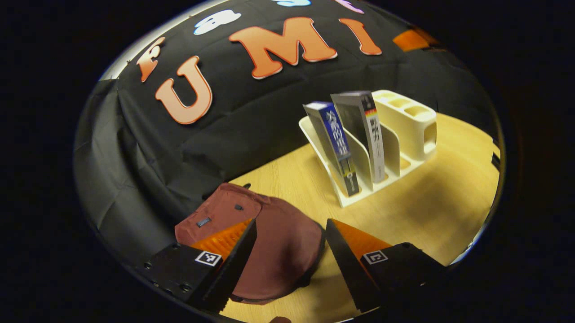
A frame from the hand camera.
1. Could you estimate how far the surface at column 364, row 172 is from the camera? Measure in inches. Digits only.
12
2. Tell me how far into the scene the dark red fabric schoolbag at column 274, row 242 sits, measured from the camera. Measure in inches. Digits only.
9
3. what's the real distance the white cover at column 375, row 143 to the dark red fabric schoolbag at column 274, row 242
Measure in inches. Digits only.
12
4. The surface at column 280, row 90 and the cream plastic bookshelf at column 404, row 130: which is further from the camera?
surface at column 280, row 90
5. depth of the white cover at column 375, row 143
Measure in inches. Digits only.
10
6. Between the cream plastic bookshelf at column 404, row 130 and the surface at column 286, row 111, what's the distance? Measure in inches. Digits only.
17
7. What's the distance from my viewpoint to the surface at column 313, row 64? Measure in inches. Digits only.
17
